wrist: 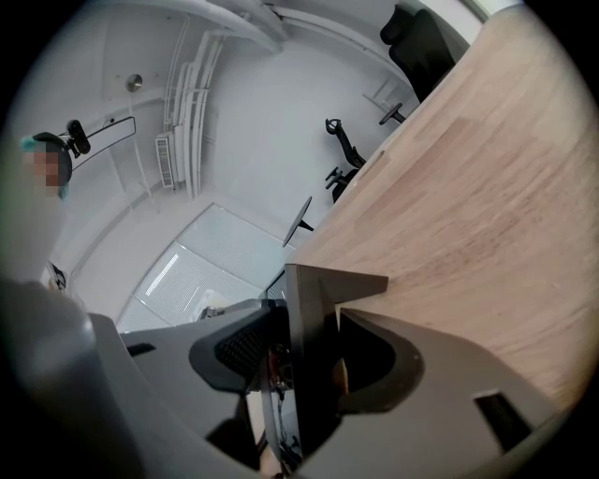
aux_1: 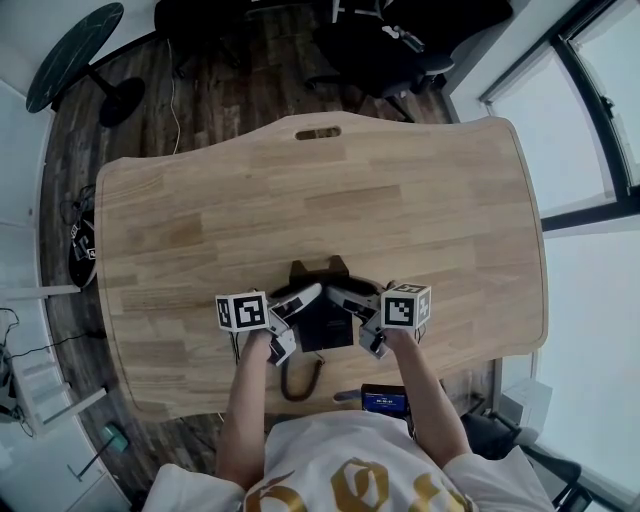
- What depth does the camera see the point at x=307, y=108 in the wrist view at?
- 1.39 m
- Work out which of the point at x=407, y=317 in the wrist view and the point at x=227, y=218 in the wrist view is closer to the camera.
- the point at x=407, y=317 in the wrist view
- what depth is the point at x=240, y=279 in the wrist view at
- 2.17 m
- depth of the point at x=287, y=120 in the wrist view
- 1.54 m
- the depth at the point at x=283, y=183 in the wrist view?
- 2.24 m
